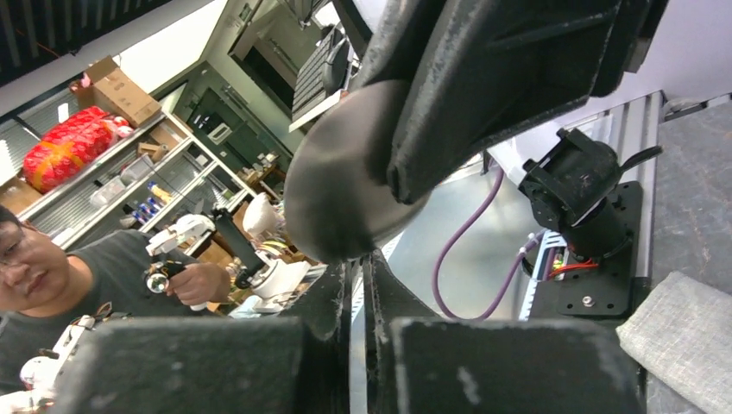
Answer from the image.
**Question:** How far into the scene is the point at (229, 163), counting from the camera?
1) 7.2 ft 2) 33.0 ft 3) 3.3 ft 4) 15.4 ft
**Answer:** 4)

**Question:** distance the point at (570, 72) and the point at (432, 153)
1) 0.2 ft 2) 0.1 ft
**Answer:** 1)

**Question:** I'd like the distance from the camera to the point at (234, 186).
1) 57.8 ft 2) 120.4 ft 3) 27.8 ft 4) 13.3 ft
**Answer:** 4)

